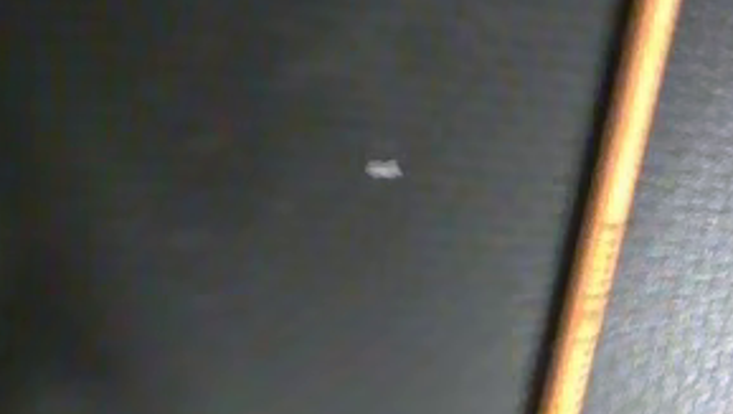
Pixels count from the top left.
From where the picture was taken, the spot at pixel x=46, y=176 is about 20.0cm away.
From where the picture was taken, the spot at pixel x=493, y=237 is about 21.6cm away.
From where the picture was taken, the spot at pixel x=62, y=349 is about 20.5cm away.
